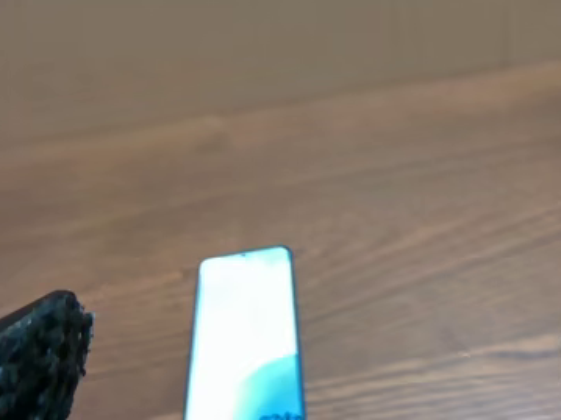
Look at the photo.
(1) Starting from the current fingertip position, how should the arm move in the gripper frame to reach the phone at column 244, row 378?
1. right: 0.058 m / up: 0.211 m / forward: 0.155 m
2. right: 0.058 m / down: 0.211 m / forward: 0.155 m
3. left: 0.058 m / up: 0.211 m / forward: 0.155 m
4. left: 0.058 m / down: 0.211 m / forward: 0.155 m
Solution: 4
